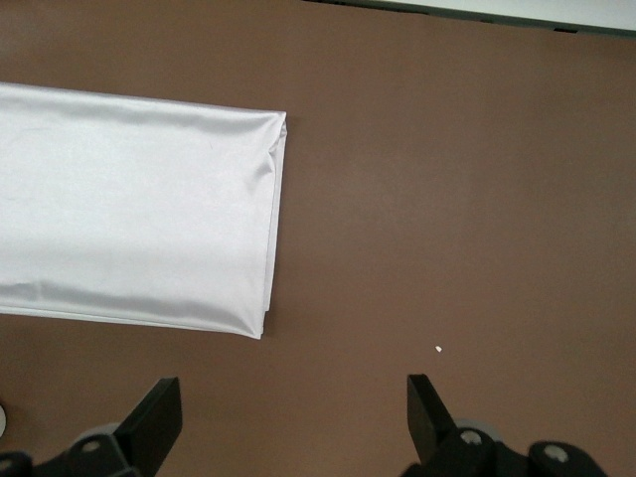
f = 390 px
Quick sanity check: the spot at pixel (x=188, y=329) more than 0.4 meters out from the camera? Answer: yes
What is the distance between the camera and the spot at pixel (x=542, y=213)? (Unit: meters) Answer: about 0.615 meters
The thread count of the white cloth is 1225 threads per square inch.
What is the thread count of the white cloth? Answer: 1225 threads per square inch
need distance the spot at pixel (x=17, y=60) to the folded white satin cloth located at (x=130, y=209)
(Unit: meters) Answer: about 0.284 meters
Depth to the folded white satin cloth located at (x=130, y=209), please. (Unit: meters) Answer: about 0.594 meters
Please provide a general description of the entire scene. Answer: A piece of smooth white fabric lies on a plain brown surface, extending beyond the left edge of the view. Two black gripper fingers are visible at the bottom, and a small white speck rests on the surface towards the right. A pale strip with a dark edge appears in the upper right corner.
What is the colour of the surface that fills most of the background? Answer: The surface is brown.
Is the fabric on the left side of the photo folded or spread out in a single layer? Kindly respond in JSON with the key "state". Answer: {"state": "folded"}
